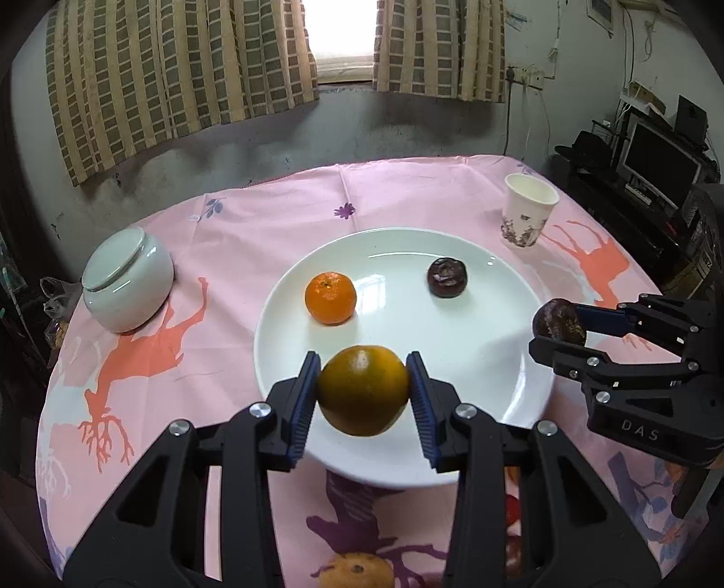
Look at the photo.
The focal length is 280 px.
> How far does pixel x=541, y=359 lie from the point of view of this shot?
13.7 cm
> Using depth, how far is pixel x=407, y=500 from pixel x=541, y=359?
12.9 cm
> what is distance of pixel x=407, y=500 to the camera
14.9 cm
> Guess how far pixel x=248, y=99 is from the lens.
56.6 cm
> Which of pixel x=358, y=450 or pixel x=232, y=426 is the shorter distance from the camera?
Pixel x=232, y=426
